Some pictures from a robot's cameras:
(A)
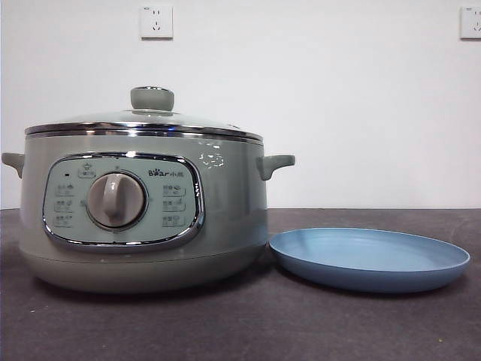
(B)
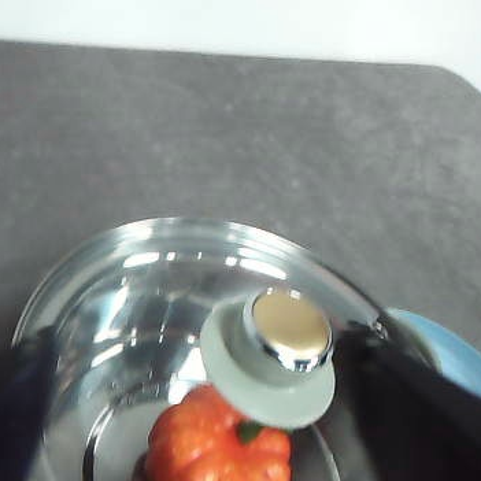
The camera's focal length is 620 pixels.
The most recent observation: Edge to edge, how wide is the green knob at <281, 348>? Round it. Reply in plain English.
About 6 centimeters.

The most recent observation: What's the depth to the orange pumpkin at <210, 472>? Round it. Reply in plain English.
The camera is 31 centimeters from the orange pumpkin at <210, 472>.

